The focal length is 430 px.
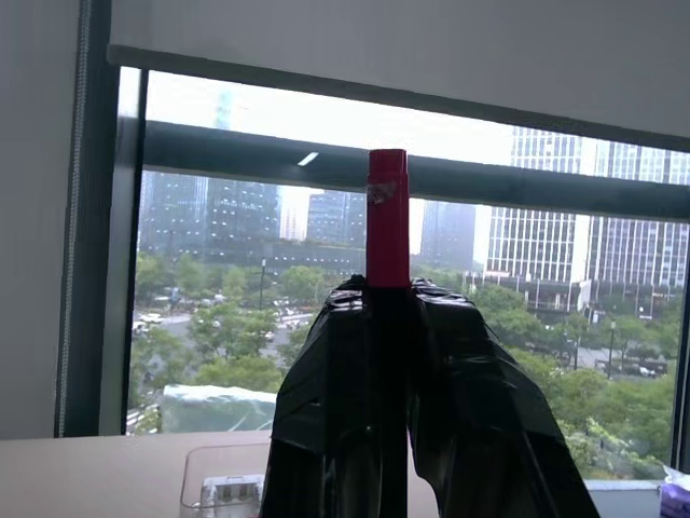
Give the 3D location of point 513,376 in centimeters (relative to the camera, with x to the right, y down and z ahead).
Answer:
(2.6, 1.8, 6.3)

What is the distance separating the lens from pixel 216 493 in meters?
0.419

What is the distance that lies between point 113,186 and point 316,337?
68.2 centimetres

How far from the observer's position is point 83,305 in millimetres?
648

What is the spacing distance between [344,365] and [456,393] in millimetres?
16

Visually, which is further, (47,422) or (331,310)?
(47,422)

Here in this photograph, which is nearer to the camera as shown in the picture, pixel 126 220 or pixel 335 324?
pixel 335 324

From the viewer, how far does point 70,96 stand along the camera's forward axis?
2.000ft

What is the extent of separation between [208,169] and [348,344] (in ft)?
2.636

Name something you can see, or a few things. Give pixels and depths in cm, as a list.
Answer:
- red-ended pen [386,217]: 9.1 cm

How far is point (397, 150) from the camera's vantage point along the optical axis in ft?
0.301

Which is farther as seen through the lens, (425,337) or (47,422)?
(47,422)

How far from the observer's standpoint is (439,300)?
0.080m

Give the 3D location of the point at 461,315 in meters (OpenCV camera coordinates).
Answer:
(0.021, 0.010, 0.075)

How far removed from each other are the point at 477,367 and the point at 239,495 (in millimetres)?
426

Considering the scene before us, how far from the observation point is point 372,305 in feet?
0.283

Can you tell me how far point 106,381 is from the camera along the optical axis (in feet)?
2.281

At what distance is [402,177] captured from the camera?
9.1cm
